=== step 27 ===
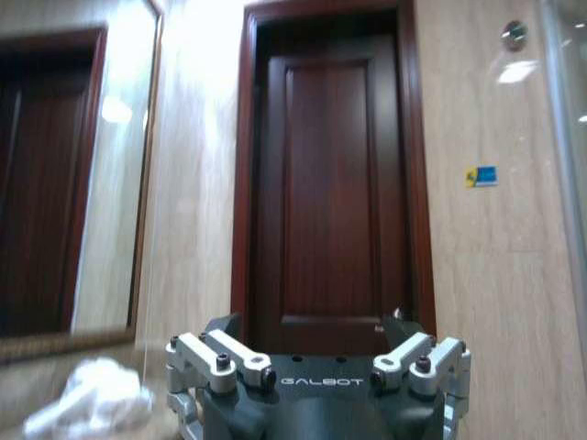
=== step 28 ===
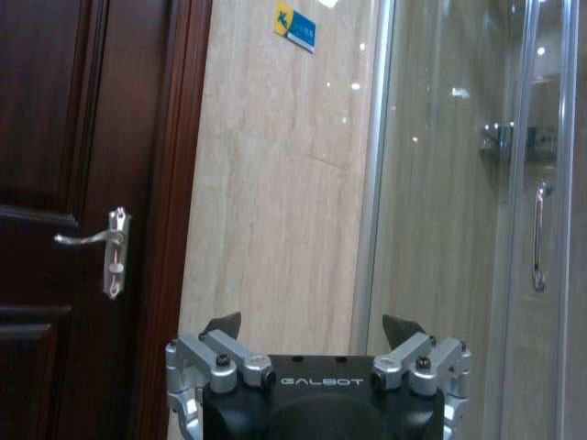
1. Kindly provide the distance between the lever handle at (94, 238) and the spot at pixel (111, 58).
approx 29 cm
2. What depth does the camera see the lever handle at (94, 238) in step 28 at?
Depth: 62 cm.
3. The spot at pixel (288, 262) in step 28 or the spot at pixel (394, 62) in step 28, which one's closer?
It looks like the spot at pixel (288, 262) in step 28 is nearer.
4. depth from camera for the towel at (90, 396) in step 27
Its depth is about 77 cm.
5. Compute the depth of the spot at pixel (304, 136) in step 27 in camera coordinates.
It's 138 cm away.
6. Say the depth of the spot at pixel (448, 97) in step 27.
Looks like 123 cm.
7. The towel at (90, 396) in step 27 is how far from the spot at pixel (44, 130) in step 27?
About 126 cm, straight-line.
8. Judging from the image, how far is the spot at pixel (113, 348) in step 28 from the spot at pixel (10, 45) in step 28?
The distance is about 49 cm.
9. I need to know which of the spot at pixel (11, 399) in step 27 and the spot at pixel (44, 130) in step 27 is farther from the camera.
The spot at pixel (44, 130) in step 27 is more distant.
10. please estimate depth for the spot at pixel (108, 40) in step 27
Roughly 145 cm from the viewpoint.
